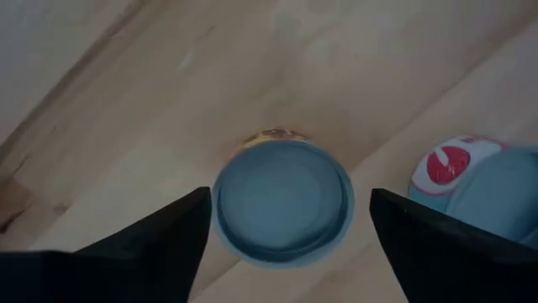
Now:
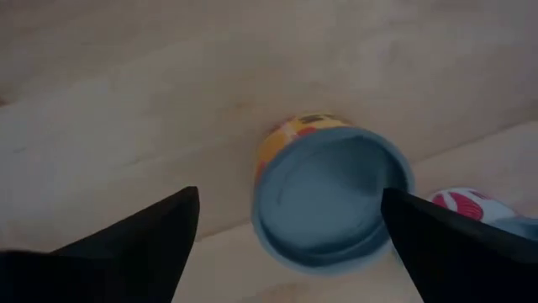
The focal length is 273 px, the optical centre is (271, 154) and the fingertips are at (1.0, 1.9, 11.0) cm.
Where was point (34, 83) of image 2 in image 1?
[78, 187]
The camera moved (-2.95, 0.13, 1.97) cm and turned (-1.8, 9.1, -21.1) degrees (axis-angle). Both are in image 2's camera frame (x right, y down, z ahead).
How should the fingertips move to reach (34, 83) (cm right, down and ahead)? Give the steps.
Match in image 1: (78, 187)
Lens distortion: small
With the camera's turn undone = (78, 187) rotated by (1.8, -9.1, 21.1) degrees = (8, 92)
Shift in x = 8 - 34 = -26 px
Pixels from centre = 8 - 271 = -263 px
Depth = (focal length × move right - pixels from centre × move ahead) / shift = (273 × (-2.95) - (-263) × 1.97) / (-26) = (-805.35 - (-518.11)) / (-26) = -287.24 / (-26) = 11.0 cm
Right of the camera ≈ -9.7 cm
Down from the camera ≈ -2.9 cm
Offset = (right, down, depth) - fingertips = (-9.7, -2.9, 11.0) - (1.0, 1.9, 11.0) = (-10.7, -4.8, 0.0) cm
Is that point where the fingertips would close? no
